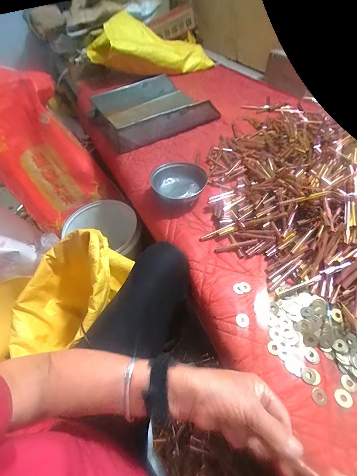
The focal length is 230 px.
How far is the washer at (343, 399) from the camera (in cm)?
33.0
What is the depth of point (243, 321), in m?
0.403
